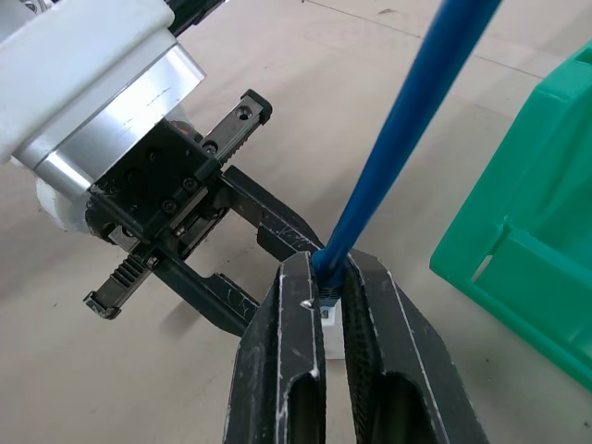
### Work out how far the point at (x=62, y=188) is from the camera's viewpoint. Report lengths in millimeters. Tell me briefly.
The camera is 84 mm from the point at (x=62, y=188).

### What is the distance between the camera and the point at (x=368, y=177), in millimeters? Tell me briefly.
About 64 mm from the camera.

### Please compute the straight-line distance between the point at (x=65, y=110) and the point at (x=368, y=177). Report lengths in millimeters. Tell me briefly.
I get 67 mm.

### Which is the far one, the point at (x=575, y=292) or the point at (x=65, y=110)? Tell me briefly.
The point at (x=575, y=292) is further.

